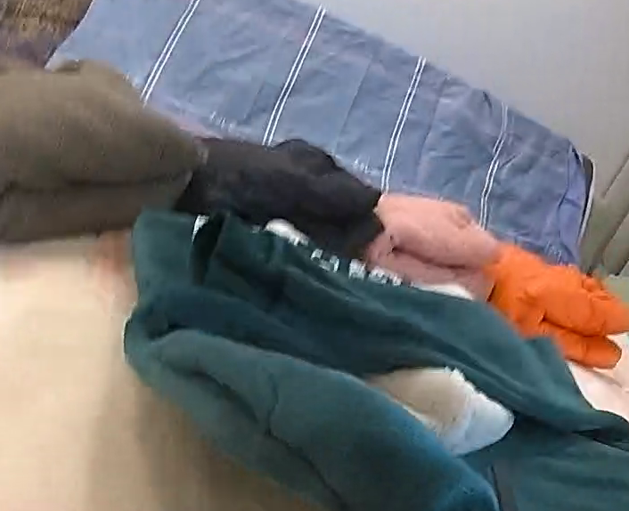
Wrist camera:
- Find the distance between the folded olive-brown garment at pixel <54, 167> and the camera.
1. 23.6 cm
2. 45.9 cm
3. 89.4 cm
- 2.
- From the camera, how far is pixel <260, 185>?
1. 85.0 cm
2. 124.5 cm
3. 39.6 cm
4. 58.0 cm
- 4.
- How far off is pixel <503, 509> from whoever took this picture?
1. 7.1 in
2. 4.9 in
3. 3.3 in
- 3.
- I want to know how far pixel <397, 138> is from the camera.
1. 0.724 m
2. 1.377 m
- 2.
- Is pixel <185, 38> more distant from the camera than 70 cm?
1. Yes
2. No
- 1.
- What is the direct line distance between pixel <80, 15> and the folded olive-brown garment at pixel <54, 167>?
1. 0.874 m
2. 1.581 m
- 1.
